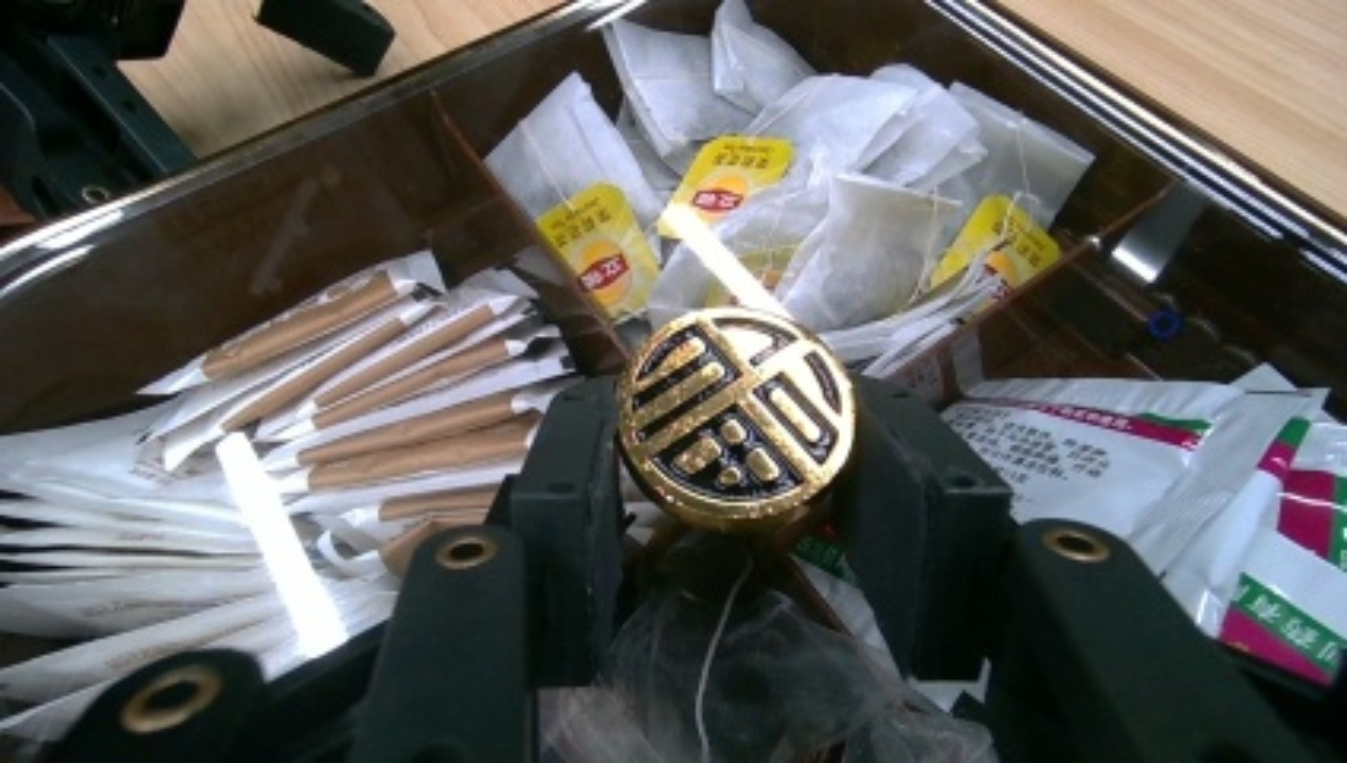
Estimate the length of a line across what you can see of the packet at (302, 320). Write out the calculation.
Actual span ≈ 7.2 cm
Edges: (154, 381), (436, 266)
Apparent span = sqrt((436 - 154)^2 + (381 - 266)^2) = 305 px
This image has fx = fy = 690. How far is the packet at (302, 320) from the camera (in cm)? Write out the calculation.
Depth = focal length * actual span / apparent span = 690 * 7.2 / 305 = 16.3 cm
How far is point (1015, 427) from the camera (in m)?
0.145
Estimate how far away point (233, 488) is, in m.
0.133
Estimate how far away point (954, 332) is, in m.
0.134
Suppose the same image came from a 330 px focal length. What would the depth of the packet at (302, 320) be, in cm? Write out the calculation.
Depth = focal length * actual span / apparent span = 330 * 7.2 / 305 = 7.8 cm
